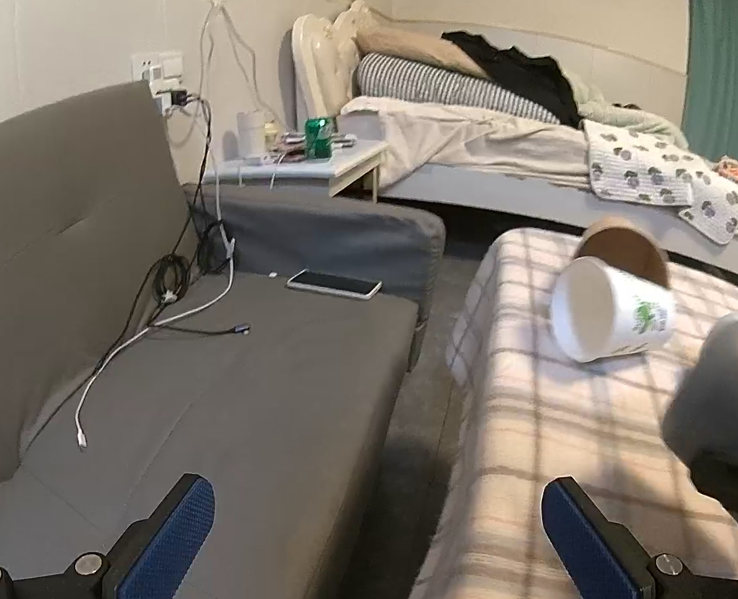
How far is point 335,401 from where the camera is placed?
50.3 centimetres

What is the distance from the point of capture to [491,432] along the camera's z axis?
20.5cm

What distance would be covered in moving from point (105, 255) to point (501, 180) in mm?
1187

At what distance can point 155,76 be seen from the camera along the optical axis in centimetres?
71.8

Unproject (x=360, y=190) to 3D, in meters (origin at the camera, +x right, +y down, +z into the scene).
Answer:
(-0.030, -0.365, 1.311)

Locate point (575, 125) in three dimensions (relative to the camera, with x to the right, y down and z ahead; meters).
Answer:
(0.770, -0.698, 1.298)

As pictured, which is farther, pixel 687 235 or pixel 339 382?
pixel 687 235

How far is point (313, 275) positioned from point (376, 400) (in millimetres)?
338

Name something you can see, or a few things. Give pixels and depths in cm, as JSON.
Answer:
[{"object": "sofa", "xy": [195, 376], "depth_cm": 54.0}]

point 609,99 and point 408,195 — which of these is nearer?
point 408,195

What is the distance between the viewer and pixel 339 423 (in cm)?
47.4

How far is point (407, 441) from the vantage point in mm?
728

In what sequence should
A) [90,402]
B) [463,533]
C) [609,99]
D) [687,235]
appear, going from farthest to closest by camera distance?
[609,99]
[687,235]
[90,402]
[463,533]

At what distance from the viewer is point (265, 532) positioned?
0.343 m

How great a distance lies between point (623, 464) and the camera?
178 mm

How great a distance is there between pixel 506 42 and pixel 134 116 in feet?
8.358

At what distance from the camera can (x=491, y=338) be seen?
28.9cm

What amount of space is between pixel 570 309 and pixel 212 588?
0.394 metres
